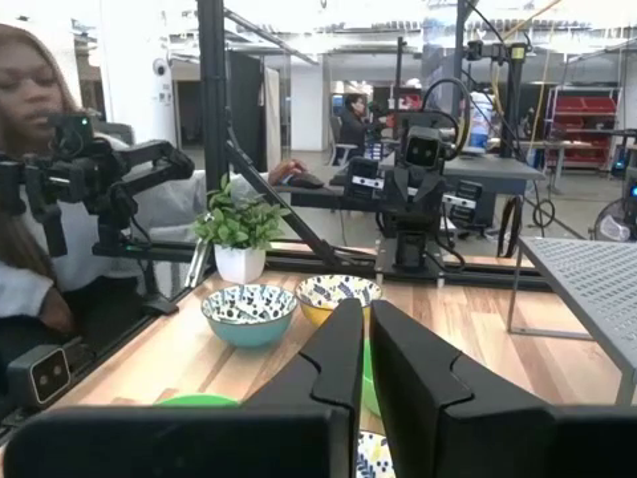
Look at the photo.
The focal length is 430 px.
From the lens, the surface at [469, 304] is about 68.8cm away.
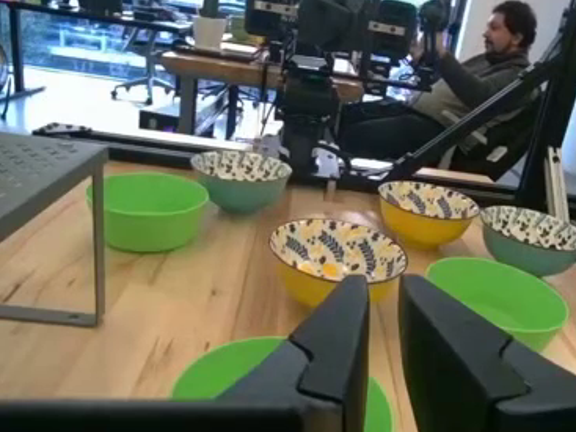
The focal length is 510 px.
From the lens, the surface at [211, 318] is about 42.0cm away.
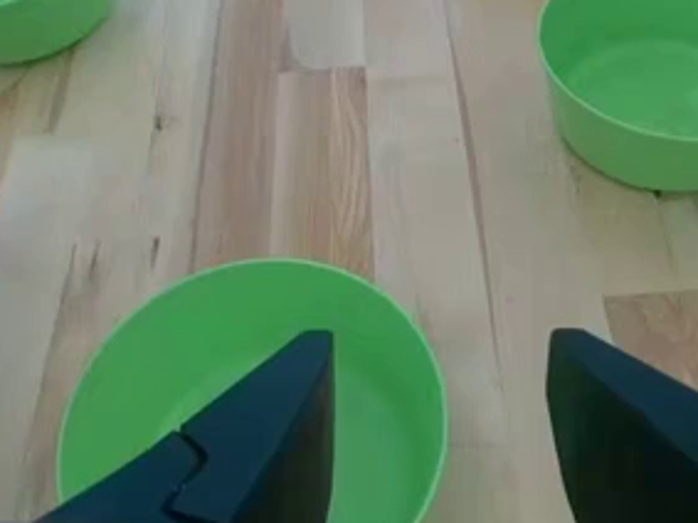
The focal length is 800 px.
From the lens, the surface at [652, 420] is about 7.7cm away.
